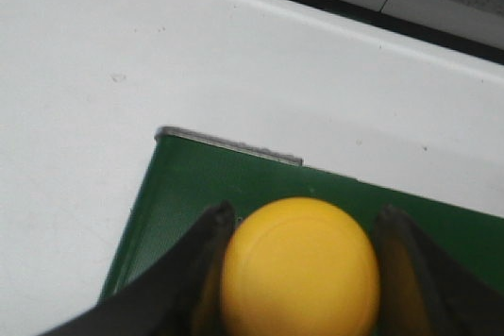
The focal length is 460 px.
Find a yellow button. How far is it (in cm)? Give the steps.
Pixel: (300, 285)
Opposite edges: (221, 288), (378, 288)
Apparent size = 378 - 221 = 157 px
True size ≈ 3.6 cm
Distance from the camera = focal length * true size / apparent size = 460 * 3.6 / 157 = 10.5 cm
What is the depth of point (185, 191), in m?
0.234
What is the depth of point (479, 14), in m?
0.370
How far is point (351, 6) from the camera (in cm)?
40.2
